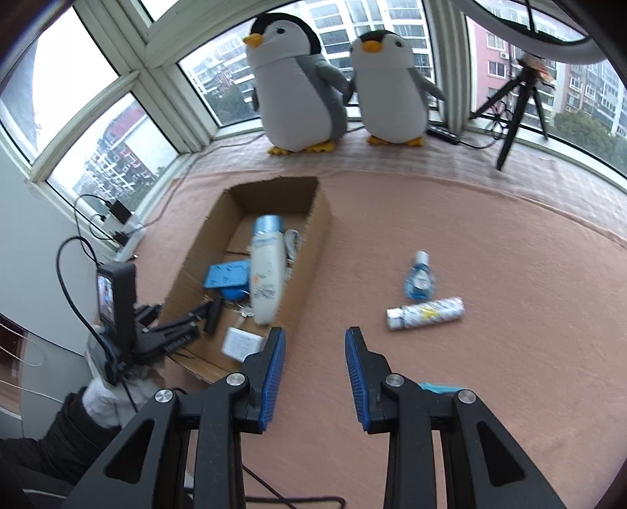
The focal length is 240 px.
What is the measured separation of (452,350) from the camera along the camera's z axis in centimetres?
20.6

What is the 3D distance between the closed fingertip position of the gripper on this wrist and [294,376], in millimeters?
142

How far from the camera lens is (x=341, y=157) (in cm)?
40.0

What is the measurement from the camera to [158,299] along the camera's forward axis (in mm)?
377

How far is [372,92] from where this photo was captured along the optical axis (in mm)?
302

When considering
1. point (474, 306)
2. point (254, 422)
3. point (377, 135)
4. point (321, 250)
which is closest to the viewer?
point (254, 422)

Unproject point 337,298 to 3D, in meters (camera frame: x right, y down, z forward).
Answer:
(0.026, 0.030, 0.275)

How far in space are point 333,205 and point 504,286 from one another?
25.6cm

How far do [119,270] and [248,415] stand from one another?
0.206 m

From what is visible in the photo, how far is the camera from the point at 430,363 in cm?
20.8

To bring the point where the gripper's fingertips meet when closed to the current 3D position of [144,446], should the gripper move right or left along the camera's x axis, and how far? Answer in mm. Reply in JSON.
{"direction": "left", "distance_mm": 54}

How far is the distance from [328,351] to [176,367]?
23.3 cm

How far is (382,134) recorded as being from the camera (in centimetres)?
36.4

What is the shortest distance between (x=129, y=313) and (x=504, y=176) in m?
0.531

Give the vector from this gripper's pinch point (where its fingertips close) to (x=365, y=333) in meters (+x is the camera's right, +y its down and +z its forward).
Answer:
(0.052, 0.028, 0.116)

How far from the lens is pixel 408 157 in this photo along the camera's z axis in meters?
0.352

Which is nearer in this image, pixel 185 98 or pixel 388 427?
pixel 388 427

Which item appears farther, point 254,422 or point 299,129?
point 299,129

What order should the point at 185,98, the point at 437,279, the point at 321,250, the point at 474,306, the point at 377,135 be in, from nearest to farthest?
the point at 474,306, the point at 437,279, the point at 321,250, the point at 377,135, the point at 185,98

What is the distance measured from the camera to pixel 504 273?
0.718 ft

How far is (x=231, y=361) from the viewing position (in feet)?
0.887

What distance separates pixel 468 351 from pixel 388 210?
204 millimetres

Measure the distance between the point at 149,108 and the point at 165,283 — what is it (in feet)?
1.826

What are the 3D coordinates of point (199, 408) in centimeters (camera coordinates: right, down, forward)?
(-3.9, 4.7, 6.6)

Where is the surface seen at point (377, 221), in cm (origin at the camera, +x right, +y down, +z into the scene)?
(8.3, -6.7, 30.7)

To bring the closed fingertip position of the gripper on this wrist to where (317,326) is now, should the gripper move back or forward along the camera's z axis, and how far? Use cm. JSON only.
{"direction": "forward", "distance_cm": 13.7}

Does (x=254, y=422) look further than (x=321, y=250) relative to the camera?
No
